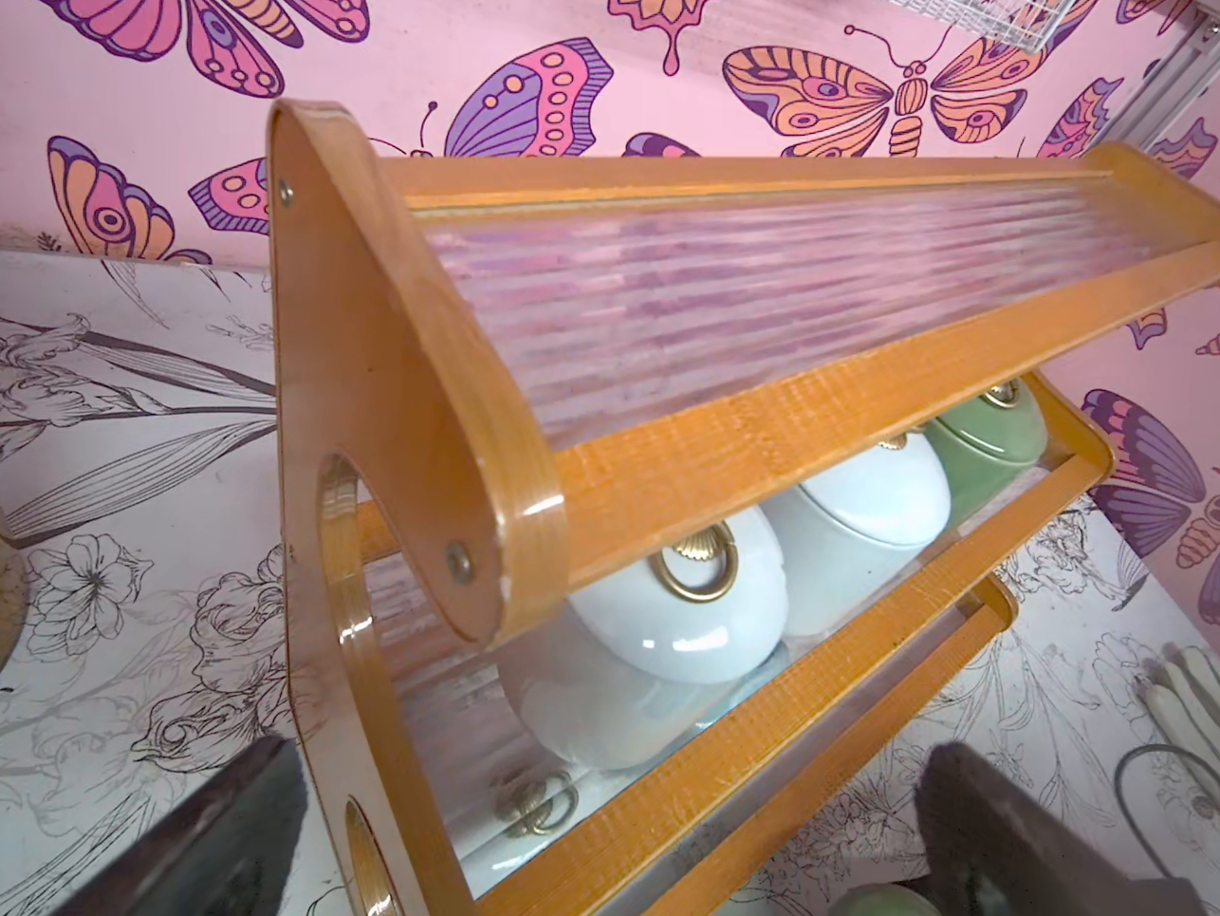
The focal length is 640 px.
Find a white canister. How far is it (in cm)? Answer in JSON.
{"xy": [617, 676], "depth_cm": 16.6}
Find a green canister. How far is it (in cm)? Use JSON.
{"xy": [989, 439], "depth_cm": 27.5}
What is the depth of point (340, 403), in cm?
12.8
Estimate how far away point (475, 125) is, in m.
0.505
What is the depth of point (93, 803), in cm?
28.3
